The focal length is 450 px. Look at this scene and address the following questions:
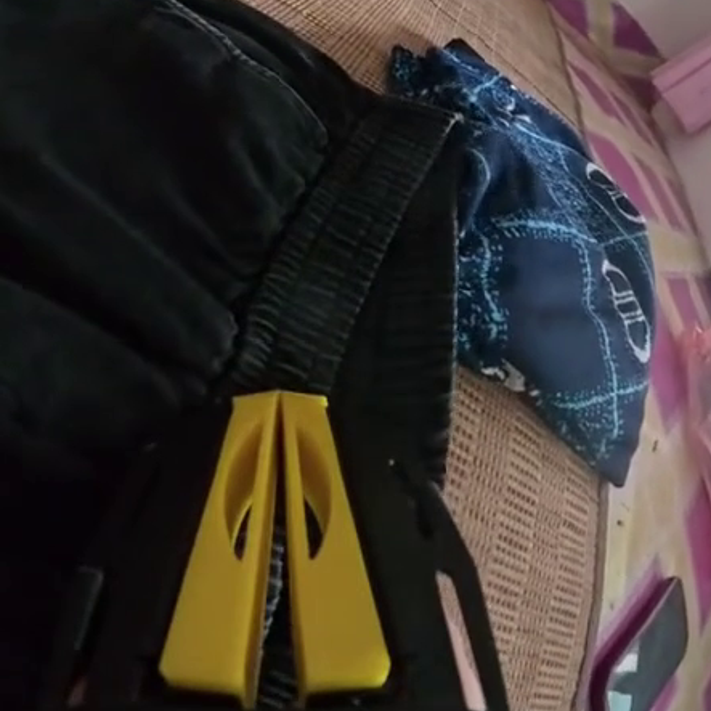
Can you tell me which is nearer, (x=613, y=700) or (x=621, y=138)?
(x=613, y=700)

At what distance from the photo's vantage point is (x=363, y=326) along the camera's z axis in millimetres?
298

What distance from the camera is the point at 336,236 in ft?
1.028

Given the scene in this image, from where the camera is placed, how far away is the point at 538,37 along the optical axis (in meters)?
1.174

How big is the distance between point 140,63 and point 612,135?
1.366 meters

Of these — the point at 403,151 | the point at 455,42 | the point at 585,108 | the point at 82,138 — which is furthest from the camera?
the point at 585,108

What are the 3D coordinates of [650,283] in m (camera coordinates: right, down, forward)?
(0.389, -0.101, 0.537)

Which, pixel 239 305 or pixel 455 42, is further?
pixel 455 42

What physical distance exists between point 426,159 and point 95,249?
0.259 m

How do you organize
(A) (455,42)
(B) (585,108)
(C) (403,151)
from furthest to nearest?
(B) (585,108) → (A) (455,42) → (C) (403,151)

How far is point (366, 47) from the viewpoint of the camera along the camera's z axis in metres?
0.509

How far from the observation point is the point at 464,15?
832 millimetres

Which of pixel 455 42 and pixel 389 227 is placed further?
pixel 455 42

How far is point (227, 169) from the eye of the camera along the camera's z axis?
0.303 m

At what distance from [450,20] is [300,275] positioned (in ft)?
2.601

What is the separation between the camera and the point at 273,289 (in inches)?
11.13

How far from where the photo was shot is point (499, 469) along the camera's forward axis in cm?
40.1

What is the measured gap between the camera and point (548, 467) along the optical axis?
447 millimetres

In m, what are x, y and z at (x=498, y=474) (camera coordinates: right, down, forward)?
(0.132, 0.104, 0.397)

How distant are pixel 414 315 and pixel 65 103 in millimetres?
290

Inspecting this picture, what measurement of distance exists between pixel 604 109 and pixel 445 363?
150.2cm

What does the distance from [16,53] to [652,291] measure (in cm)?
71.4

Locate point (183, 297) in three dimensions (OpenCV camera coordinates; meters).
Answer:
(-0.095, -0.034, 0.241)
